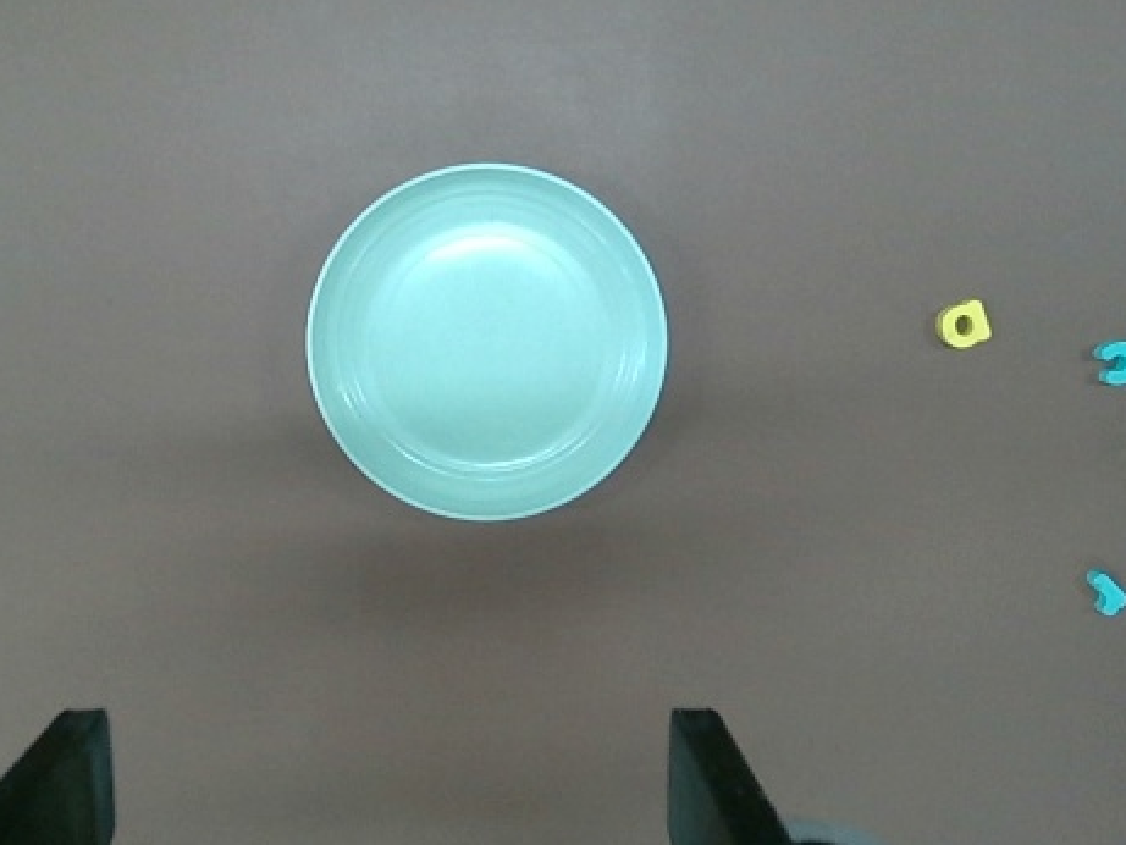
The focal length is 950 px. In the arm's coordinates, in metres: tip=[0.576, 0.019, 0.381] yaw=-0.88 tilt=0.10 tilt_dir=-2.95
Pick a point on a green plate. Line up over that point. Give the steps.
Green plate: pixel (484, 311)
Going straight down, the gripper lands at: (465, 366)
Gap right in the image ≈ 0.011 m
Gap up in the image ≈ 0.031 m
Image right, in the arm's axes = (cos(yaw), sin(yaw)) = (cos(-0.88), sin(-0.88)) = (0.637, -0.771)
Image up, in the arm's axes = (-sin(yaw), cos(yaw)) = (0.771, 0.637)
Move = gap right × image right + gap up × image up = 0.011 × (0.637, -0.771) + 0.031 × (0.771, 0.637) = (0.031, 0.011) m
Goal = tip + move = (0.576, 0.019) + (0.031, 0.011) = (0.607, 0.030) m
Length of the move = √(0.031² + 0.011²) = 0.033 m
Already lined up (within 0.02 m)? 0.033 ≥ 0.02, so no
